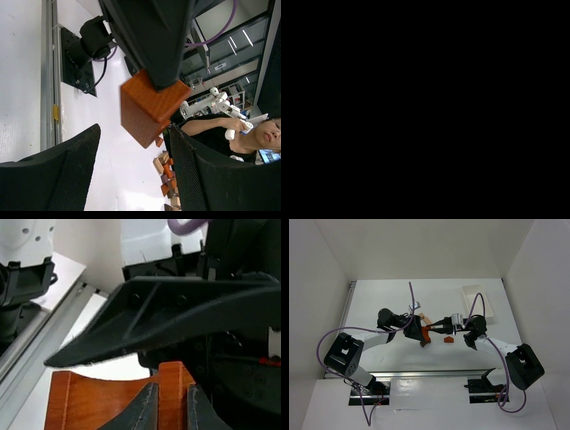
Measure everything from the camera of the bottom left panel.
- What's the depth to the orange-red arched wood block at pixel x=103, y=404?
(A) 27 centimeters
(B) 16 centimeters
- B
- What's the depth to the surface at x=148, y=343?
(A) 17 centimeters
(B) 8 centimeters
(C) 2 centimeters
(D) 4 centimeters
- A
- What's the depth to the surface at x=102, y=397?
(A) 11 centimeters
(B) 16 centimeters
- B
